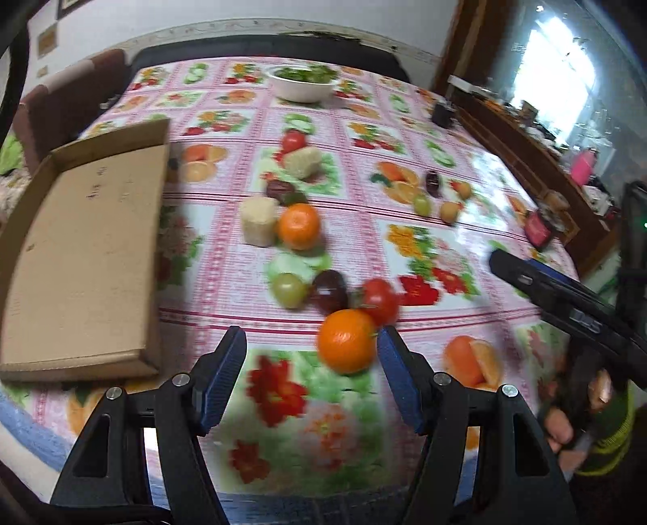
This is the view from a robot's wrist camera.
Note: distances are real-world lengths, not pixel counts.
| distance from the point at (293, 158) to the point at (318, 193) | 4.5 cm. |
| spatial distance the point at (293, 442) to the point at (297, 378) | 3.9 cm. |
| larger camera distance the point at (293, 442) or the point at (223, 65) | The point at (223, 65). |
